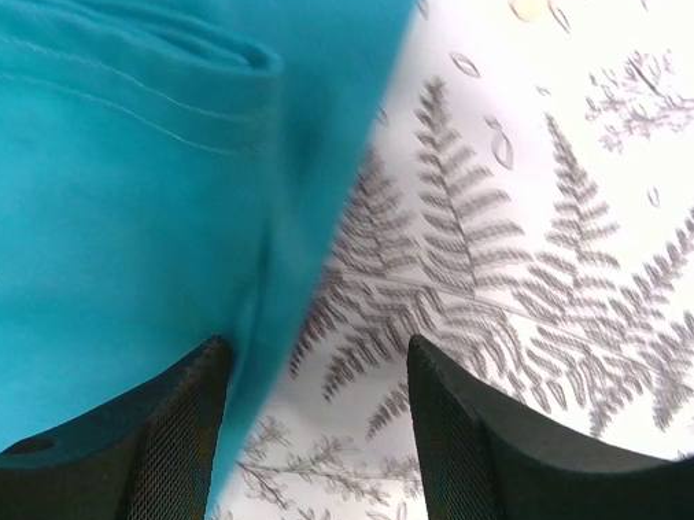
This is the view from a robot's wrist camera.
What's the depth to the surface at <584, 343>? No need to be exact. Reply in plain English.
Answer: Looks like 6 in.
How much is the distance from the surface at <48, 373> to the surface at <395, 117>? No need to be exact. Reply in plain English.
Answer: My estimate is 5 in.
How far is the surface at <435, 474> from the surface at <48, 146>? No need to be exact. Reply in plain English.
Answer: The distance is about 5 in.
